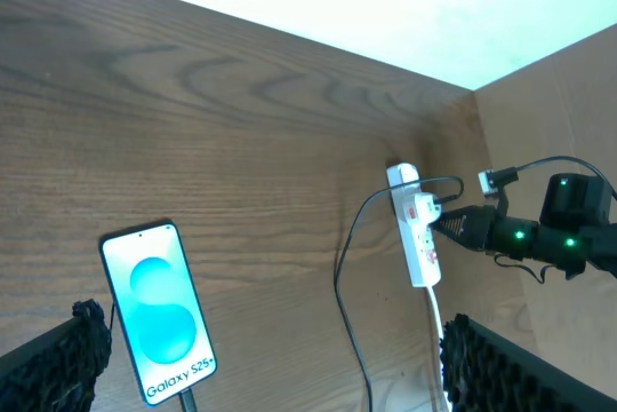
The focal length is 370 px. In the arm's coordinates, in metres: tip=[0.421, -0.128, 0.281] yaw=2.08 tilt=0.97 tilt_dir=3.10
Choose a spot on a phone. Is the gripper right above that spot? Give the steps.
Phone: pixel (142, 251)
Where the gripper would land: (71, 329)
Offset right in the image ~ 0.048 m
Offset up in the image ~ 0.072 m
Image right, in the arm's axes = (cos(yaw), sin(yaw)) = (cos(2.08), sin(2.08)) = (-0.487, 0.873)
Image up, in the arm's axes = (-sin(yaw), cos(yaw)) = (-0.873, -0.487)
Move = offset right * image right + offset up * image up = 0.048 * (-0.487, 0.873) + 0.072 * (-0.873, -0.487) = (-0.086, 0.007) m
Goal = tip + move = (0.421, -0.128) + (-0.086, 0.007) = (0.335, -0.121) m
Length of the move = sqrt((-0.086)**2 + 0.007**2) = 0.086 m
Lined up (within 0.02 m)? 0.086 >= 0.02, so no
